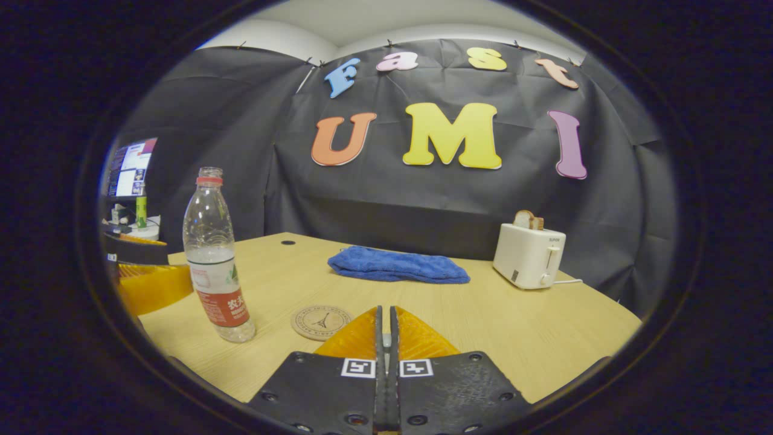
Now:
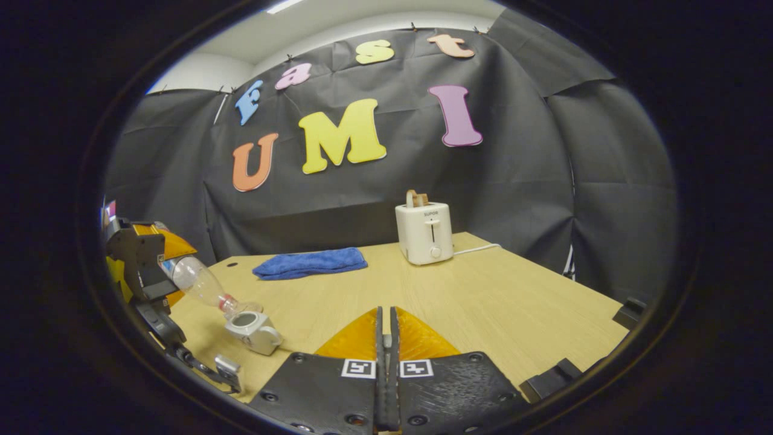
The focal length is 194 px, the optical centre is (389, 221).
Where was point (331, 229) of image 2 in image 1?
[421, 231]
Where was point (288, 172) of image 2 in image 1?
[384, 157]
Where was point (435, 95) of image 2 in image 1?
[553, 119]
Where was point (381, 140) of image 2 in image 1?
[498, 150]
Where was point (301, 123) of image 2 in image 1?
[408, 109]
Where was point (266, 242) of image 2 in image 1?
[332, 226]
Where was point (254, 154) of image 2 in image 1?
[344, 129]
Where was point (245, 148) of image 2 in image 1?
[333, 122]
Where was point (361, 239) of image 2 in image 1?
[448, 249]
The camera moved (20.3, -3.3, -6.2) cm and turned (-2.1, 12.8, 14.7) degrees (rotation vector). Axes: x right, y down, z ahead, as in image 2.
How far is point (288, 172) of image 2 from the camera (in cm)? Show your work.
Match in image 1: (384, 157)
Lens distortion: too large to triangulate
Depth by eye ≈ 78.3 cm
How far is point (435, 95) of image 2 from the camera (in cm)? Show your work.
Match in image 1: (553, 119)
Lens distortion: too large to triangulate
Depth by eye ≈ 59.5 cm
